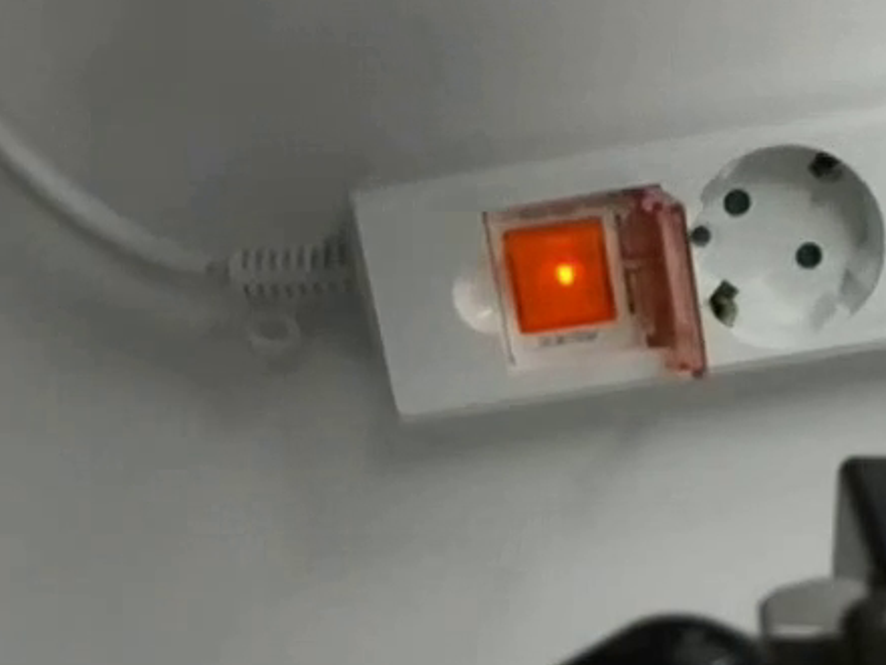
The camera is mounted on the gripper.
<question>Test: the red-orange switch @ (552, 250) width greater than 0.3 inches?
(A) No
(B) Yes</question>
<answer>B</answer>
